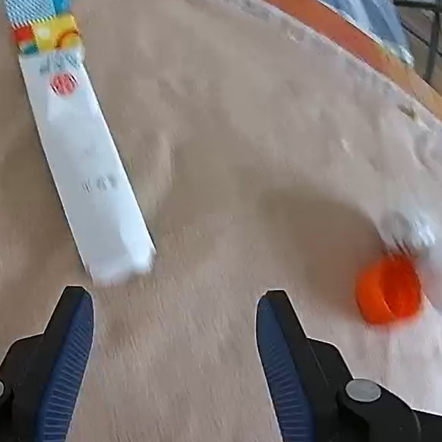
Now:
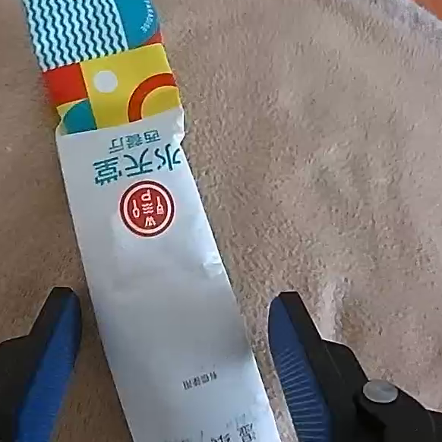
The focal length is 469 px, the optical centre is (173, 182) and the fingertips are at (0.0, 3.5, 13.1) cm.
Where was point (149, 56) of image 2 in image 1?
[66, 22]
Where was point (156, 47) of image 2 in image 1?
[69, 17]
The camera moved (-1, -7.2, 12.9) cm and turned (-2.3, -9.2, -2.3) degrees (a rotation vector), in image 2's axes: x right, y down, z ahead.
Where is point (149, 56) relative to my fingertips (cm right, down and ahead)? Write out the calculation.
Match in image 1: (66, 22)
Lens distortion: too large to triangulate
Estimated depth ≈ 14.0 cm
Right of the camera = (x - centre x) · depth / focal length = (149 - 173) · 14.0 / 469 = -0.7 cm
Down from the camera = (y - centre y) · depth / focal length = (56 - 182) · 14.0 / 469 = -3.8 cm
From the fingertips = (right, down, depth) - fingertips = (-0.7, -3.8, 14.0) - (0.0, 3.5, 13.1) = (-0.7, -7.3, 0.9) cm
Is that point where the fingertips would close? no
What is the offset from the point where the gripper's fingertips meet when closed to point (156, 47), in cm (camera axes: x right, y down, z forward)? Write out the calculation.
Match in image 1: (69, 17)
Lens distortion: too large to triangulate
Estimated depth ≈ 14.2 cm
Right of the camera = (x - centre x) · depth / focal length = (156 - 173) · 14.2 / 469 = -0.5 cm
Down from the camera = (y - centre y) · depth / focal length = (47 - 182) · 14.2 / 469 = -4.1 cm
From the fingertips = (right, down, depth) - fingertips = (-0.5, -4.1, 14.2) - (0.0, 3.5, 13.1) = (-0.5, -7.6, 1.1) cm
Is that point where the fingertips would close? no
